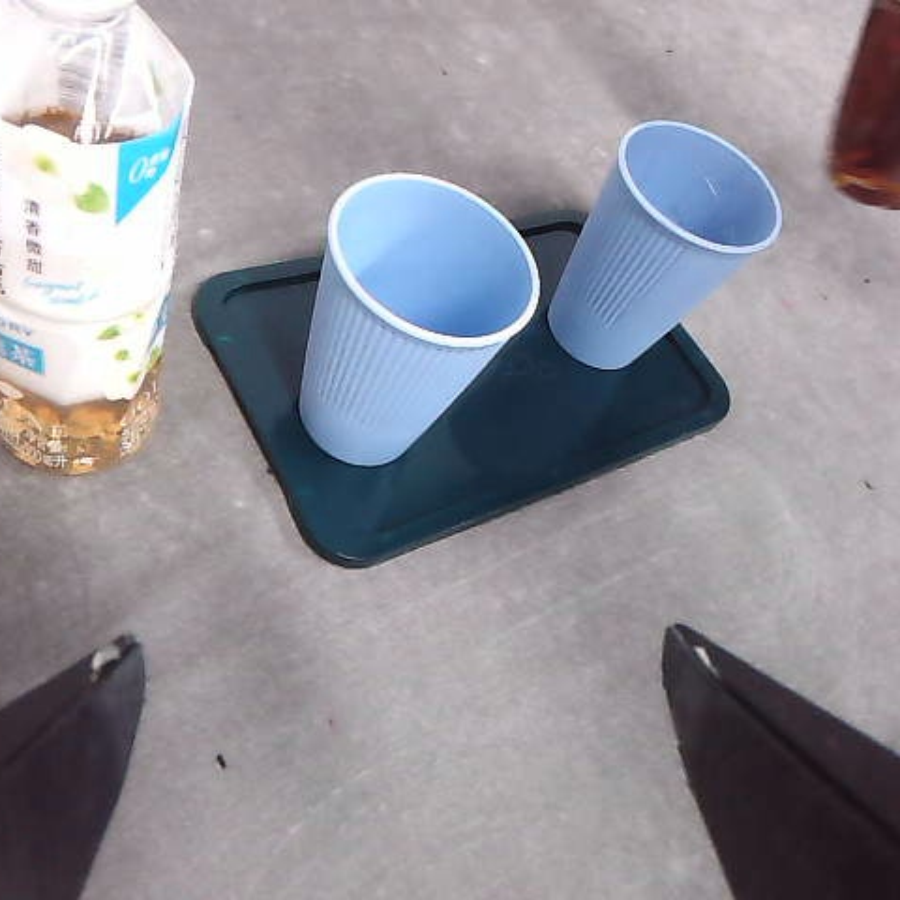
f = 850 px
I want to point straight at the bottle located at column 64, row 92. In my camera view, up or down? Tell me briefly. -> Up from the camera's view.
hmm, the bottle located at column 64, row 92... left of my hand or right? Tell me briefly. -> Left, that's it.
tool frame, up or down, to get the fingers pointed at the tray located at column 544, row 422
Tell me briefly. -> Move the gripper down.
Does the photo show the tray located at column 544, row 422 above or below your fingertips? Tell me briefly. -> The tray located at column 544, row 422 appears above the fingertips in the photo.
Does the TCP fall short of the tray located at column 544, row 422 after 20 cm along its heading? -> Yes
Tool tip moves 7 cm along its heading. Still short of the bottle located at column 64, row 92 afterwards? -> Yes
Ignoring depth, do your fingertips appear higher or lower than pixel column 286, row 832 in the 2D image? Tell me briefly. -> The fingertips are higher in the 2D image.
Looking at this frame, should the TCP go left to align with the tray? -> No
